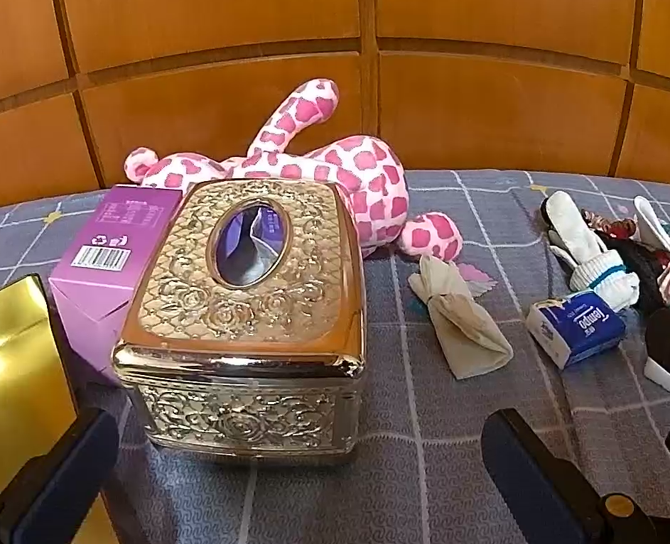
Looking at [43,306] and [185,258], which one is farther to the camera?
[43,306]

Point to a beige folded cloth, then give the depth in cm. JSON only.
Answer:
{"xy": [463, 323], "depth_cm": 28.3}

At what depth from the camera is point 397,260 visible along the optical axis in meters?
0.386

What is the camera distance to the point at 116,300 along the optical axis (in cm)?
23.5

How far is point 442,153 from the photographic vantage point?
547 mm

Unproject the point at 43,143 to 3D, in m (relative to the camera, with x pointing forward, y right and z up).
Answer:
(0.524, -0.431, 0.197)

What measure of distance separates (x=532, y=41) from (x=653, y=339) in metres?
0.473

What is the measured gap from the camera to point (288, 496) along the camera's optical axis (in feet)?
0.720

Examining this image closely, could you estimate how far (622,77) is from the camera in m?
0.466

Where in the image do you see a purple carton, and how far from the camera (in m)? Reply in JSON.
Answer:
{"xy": [111, 256], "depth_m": 0.250}

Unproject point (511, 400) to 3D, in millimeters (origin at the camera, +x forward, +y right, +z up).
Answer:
(265, 119, -85)

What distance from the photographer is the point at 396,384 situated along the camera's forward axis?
0.912ft

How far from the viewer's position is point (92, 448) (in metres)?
0.081

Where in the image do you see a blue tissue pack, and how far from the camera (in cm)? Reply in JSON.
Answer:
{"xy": [577, 330], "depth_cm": 27.6}

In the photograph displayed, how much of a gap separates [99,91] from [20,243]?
0.228m

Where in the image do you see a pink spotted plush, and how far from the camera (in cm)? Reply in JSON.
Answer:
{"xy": [346, 185], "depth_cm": 30.7}

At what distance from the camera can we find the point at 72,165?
1.804ft

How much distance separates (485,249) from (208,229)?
0.867 feet

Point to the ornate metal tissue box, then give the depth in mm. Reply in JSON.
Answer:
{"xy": [250, 312], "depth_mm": 198}

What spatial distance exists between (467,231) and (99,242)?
1.088 feet

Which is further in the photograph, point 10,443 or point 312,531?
point 10,443
